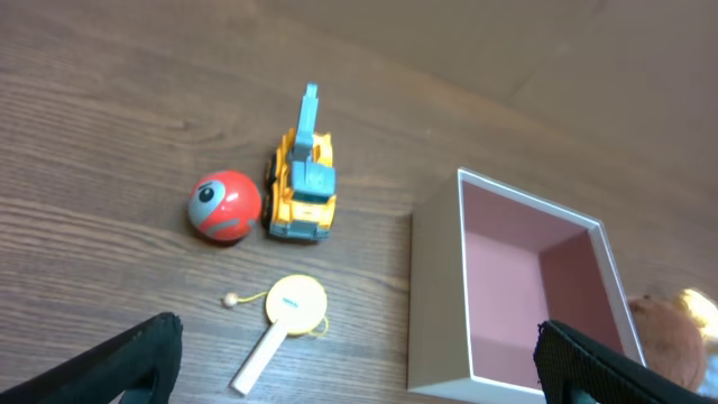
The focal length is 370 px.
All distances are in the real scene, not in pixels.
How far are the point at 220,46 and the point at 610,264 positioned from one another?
0.507 metres

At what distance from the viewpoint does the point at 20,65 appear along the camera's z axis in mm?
329

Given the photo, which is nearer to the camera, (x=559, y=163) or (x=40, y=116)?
(x=40, y=116)

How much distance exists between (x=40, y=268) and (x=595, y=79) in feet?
2.448

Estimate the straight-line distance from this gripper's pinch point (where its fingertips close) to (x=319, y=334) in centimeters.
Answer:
23.7

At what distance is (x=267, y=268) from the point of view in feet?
1.070

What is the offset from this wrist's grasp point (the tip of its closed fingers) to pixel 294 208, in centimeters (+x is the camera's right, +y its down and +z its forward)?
(-5.7, -3.0, 22.1)

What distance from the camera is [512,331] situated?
39.6cm

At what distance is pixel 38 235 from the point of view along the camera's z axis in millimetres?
270

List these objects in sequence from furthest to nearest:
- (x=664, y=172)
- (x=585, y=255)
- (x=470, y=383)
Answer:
1. (x=664, y=172)
2. (x=585, y=255)
3. (x=470, y=383)

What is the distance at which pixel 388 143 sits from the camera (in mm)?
473

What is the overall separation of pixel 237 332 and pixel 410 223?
217 millimetres

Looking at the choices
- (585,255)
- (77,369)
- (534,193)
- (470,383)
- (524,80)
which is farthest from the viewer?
(524,80)

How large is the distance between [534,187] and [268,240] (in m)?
0.411

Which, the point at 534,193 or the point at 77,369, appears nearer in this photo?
the point at 77,369

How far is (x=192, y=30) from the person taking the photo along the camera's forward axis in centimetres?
43.4

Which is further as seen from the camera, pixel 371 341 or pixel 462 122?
pixel 462 122

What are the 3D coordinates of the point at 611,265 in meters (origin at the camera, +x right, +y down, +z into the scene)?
(0.264, 0.065, 0.380)

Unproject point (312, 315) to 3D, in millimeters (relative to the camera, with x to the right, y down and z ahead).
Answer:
(-41, 93, 302)

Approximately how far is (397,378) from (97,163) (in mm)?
324

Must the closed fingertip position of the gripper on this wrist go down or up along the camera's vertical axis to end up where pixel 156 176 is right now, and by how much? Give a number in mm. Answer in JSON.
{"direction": "up", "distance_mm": 58}

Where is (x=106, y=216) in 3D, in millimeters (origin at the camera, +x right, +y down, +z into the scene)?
(-208, 10, 295)

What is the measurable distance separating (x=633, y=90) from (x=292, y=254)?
2.084ft

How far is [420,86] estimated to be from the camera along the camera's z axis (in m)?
0.564

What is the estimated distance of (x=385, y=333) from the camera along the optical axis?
0.340 m

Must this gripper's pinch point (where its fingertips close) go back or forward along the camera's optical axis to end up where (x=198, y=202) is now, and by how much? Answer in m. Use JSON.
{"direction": "forward", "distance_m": 0.187}

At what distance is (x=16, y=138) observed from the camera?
297 mm
